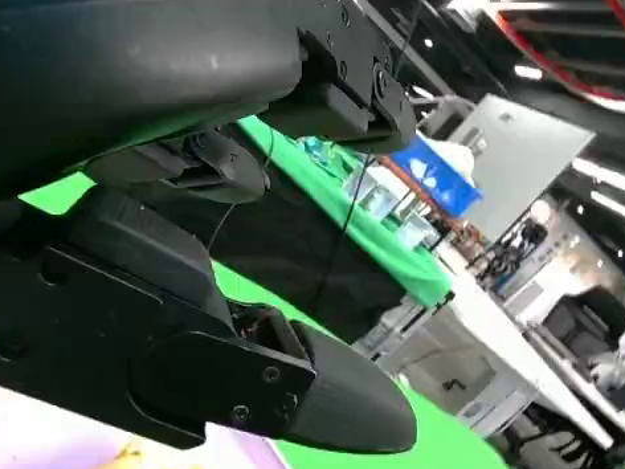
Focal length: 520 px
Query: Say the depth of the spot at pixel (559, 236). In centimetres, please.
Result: ~543.3 cm.
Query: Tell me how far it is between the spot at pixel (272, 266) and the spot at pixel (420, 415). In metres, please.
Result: ~0.431 m.
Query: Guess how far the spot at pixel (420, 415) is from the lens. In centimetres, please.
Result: ~60.4 cm.
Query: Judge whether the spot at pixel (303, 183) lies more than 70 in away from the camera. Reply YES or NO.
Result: NO.
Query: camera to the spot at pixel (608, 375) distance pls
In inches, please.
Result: ~105.4 in.
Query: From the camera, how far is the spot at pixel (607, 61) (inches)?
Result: ~208.0 in.
